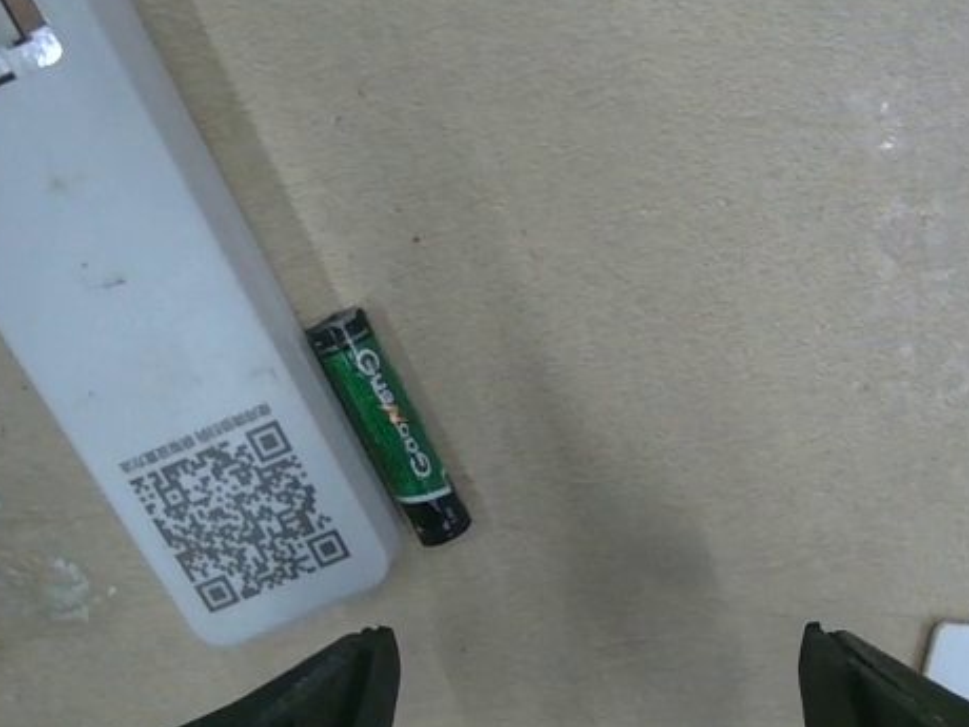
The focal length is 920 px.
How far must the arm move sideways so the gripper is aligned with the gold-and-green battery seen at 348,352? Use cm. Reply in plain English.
Compared with the fingertips, the gold-and-green battery seen at 348,352 sits off to the side by 4.1 centimeters left.
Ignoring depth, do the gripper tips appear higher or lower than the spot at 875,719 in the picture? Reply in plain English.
In the picture, the gripper tips appear higher than the spot at 875,719.
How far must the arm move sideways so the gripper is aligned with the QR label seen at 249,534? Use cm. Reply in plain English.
Compared with the fingertips, the QR label seen at 249,534 sits off to the side by 5.5 centimeters left.
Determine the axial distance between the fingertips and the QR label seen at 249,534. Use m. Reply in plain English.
For the fingertips to be even with the QR label seen at 249,534, the arm must advance 0.008 meters.
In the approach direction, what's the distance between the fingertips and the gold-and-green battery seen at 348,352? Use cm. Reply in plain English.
Ignoring sideways offset, the gold-and-green battery seen at 348,352 is ahead of the fingertips along the tool axis by 3.2 centimeters.
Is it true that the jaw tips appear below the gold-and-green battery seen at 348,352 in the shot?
Yes.
